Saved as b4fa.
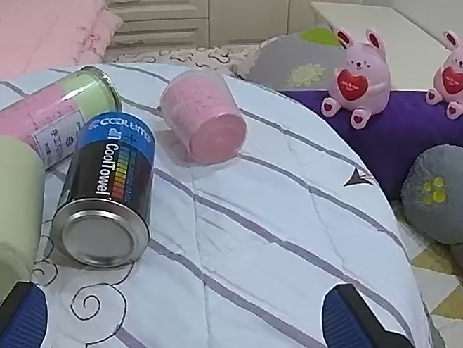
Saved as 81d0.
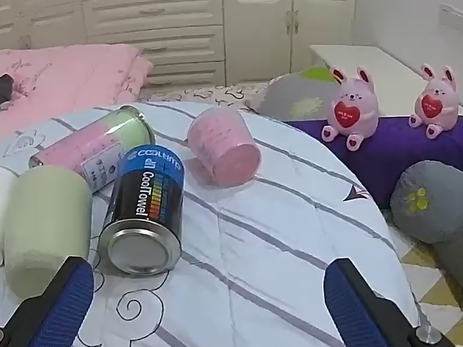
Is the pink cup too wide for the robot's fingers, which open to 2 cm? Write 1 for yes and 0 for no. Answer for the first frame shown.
1
